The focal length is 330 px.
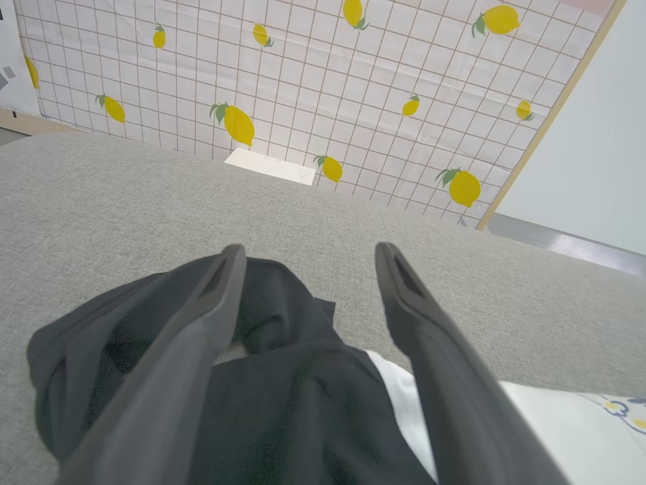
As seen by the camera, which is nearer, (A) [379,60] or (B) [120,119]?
(A) [379,60]

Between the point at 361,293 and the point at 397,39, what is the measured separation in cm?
60.2

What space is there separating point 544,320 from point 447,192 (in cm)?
60.6

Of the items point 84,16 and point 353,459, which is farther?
point 84,16

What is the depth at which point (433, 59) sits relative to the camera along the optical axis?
2.146 ft

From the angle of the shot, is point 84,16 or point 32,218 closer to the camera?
point 32,218

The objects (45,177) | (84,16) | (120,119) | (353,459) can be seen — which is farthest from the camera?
(120,119)

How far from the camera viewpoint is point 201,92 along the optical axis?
0.736m

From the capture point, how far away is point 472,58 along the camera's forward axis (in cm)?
64.7

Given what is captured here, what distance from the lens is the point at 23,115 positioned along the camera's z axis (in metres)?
0.807

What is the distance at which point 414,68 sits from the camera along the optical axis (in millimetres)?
667

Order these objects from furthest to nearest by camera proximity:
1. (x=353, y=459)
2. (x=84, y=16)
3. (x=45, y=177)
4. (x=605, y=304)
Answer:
(x=84, y=16) > (x=605, y=304) > (x=45, y=177) > (x=353, y=459)

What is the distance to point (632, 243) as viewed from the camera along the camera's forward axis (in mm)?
1033

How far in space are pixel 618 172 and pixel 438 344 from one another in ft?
3.765

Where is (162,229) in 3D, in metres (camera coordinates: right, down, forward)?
(-0.119, -0.010, 0.238)

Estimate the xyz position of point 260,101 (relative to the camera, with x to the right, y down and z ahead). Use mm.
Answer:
(-144, -322, 736)

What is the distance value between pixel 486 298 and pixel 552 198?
2.952ft

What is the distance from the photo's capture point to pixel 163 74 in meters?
0.718

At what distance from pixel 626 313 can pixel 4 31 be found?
1.215 meters

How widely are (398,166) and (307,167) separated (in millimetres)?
219

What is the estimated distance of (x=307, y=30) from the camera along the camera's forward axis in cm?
64.3

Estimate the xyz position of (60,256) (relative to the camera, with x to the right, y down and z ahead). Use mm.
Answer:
(-168, 9, 197)

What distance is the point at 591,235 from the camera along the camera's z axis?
1.032 metres
